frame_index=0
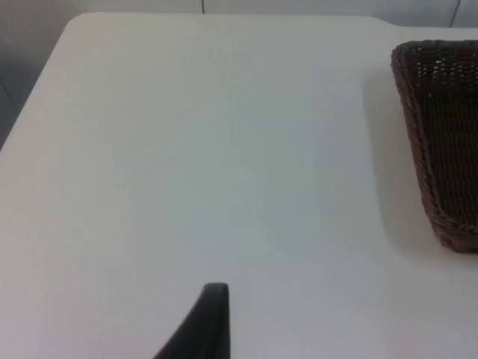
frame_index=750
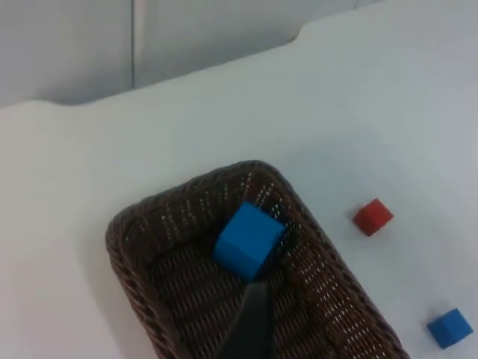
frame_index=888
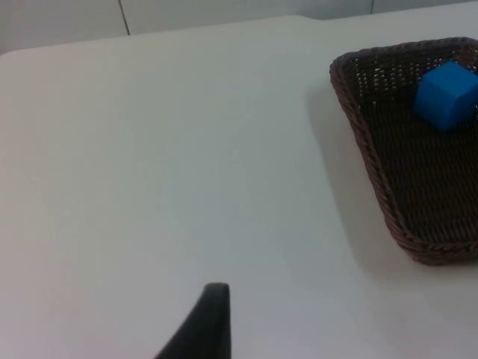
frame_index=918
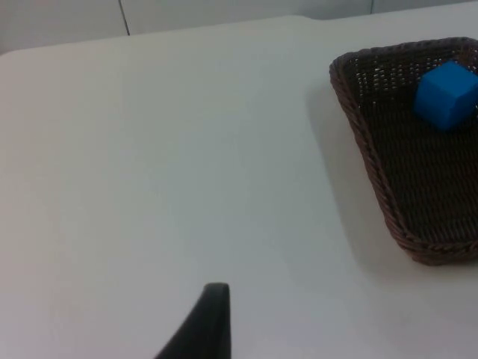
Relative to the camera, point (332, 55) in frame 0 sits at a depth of 26.4 inches.
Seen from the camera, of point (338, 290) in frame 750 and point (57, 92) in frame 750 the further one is point (57, 92) in frame 750.
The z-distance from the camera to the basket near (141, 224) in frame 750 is 16.6 inches.
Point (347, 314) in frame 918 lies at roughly 16.2 inches from the camera.
